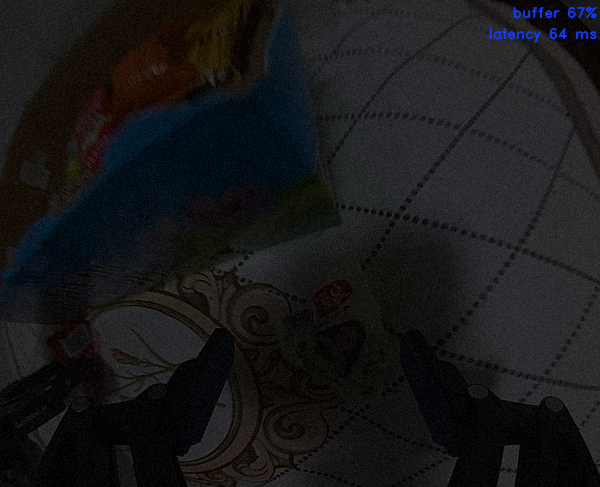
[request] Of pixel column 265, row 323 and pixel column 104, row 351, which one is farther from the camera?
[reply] pixel column 104, row 351
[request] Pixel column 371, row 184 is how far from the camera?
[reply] 15.2 cm
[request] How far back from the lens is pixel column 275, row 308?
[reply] 16.6 cm
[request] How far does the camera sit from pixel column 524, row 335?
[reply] 10.9 cm
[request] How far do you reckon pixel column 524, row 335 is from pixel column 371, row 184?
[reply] 11.9 cm
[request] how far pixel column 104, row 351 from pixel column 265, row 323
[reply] 17.8 cm
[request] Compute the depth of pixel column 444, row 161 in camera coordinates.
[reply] 13.7 cm
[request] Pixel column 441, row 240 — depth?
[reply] 13.2 cm
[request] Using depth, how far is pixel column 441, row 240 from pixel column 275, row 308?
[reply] 10.1 cm
